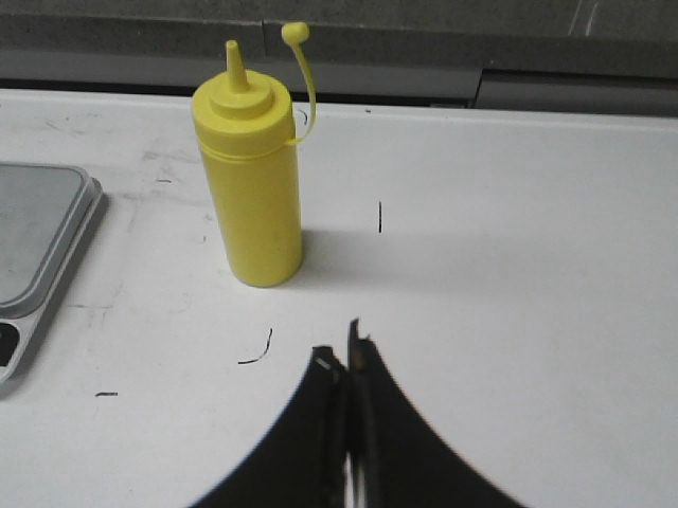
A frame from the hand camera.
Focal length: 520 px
The side offset from the fingertips to the bottle works out to 2.3 in to the left.
The forward distance from the fingertips along the approach axis to the bottle is 8.2 in.
